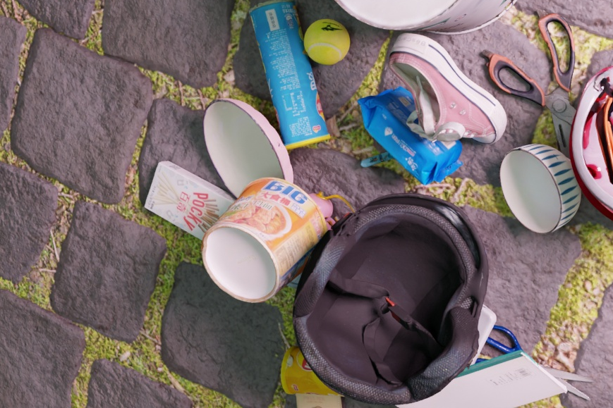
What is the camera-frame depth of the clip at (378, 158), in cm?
94.4
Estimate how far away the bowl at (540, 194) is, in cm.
84.0
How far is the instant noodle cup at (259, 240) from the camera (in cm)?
88.0
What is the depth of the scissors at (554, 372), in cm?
90.9
